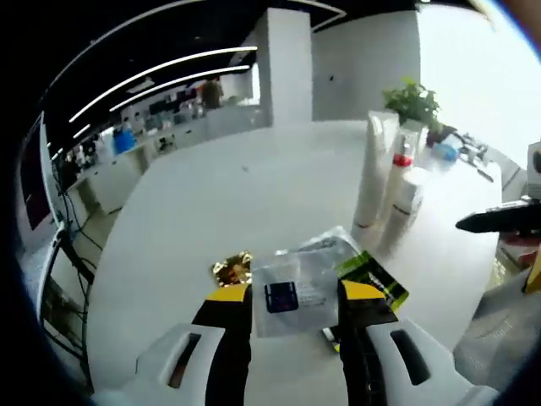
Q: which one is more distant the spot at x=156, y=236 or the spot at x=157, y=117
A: The more distant is the spot at x=157, y=117.
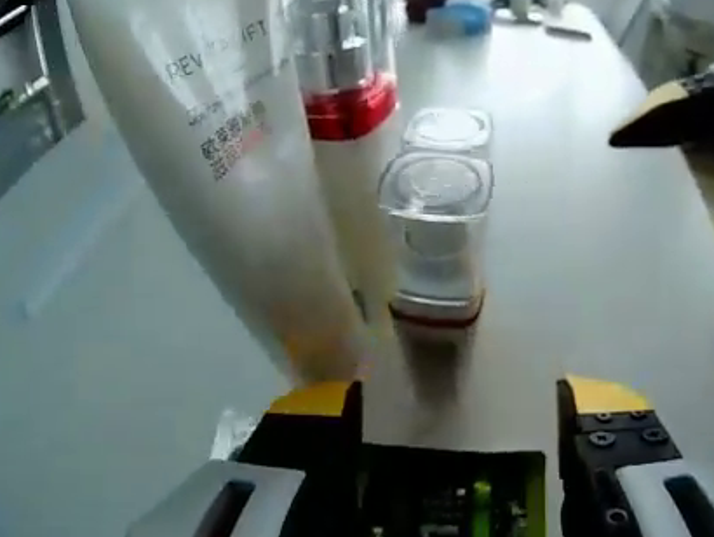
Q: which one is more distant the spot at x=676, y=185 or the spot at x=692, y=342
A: The more distant is the spot at x=676, y=185.
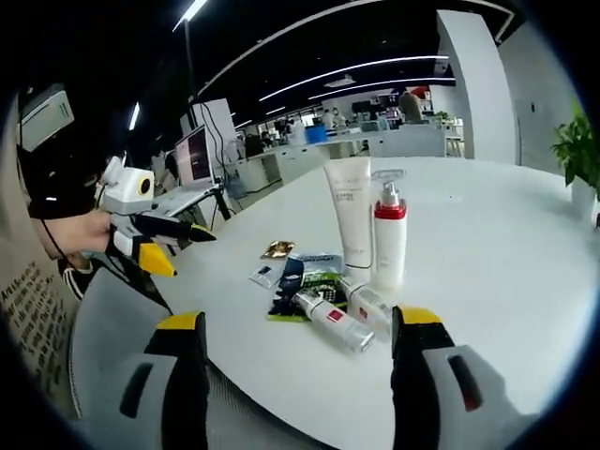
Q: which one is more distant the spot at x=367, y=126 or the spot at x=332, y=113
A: The more distant is the spot at x=332, y=113.
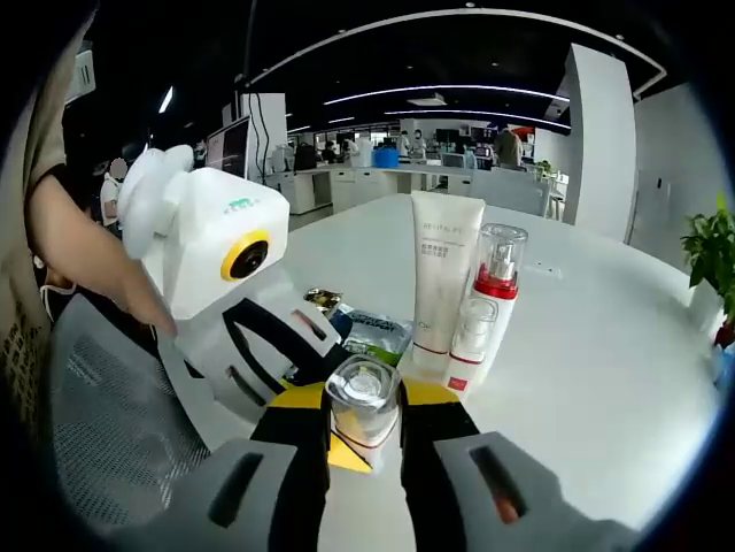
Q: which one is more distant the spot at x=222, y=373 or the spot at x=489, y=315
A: The more distant is the spot at x=489, y=315.
